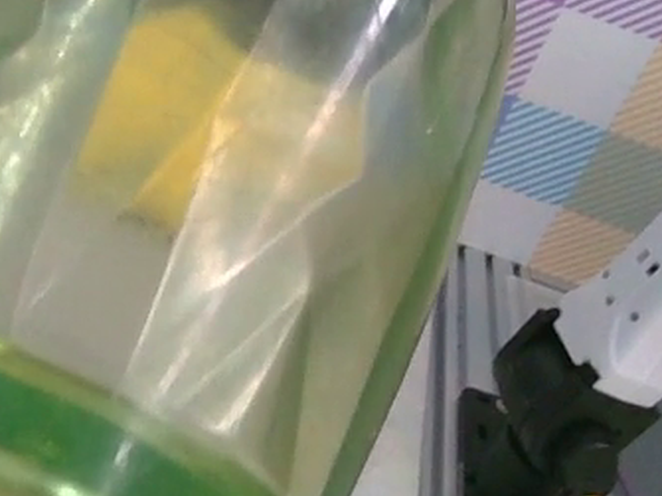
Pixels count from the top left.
### Where along the depth axis is the point at (583,182), counting from the camera? Roughly is fine. Spell it out.
Seventy-five centimetres.

### distance from the point at (16,344) to the point at (651,291)? Roughly is fine. Spell it out.
Forty-one centimetres.

### How far back from the lens is the point at (649,238)? Roughly is fine. Spell it out.
Forty-three centimetres.

### Which object lies further away from the lens, the point at (498,307) or the point at (415,153)?
The point at (498,307).

### From the point at (649,238), how far is the point at (583,182)? Roughly is fine. Spell it out.
Thirty-three centimetres.

### How much distance separates the camera from the point at (18,111)? Roughly is fine. Spell it out.
Seven centimetres.

### how far away is the point at (16,344) from the camera in this shot
Roughly is fine. Spell it out.
Six centimetres.

